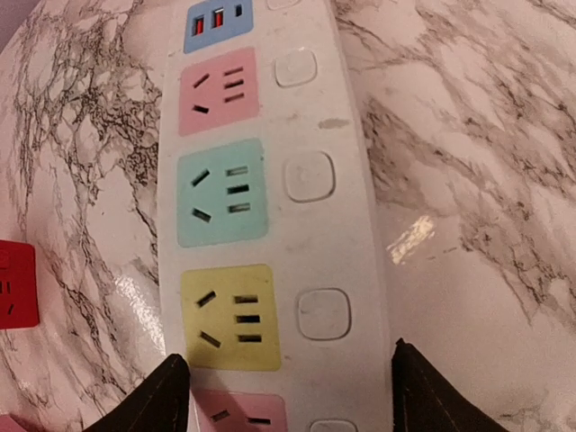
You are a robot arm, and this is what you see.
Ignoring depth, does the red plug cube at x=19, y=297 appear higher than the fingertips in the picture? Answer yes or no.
yes
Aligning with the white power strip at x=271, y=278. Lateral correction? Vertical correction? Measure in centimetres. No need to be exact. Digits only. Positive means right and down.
[0, -3]
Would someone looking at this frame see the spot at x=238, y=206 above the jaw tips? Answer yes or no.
yes
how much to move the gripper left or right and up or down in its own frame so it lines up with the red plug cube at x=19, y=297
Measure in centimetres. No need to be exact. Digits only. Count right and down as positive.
[-18, 3]
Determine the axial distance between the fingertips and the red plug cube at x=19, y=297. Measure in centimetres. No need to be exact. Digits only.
5
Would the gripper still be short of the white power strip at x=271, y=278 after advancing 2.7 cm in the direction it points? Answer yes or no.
no
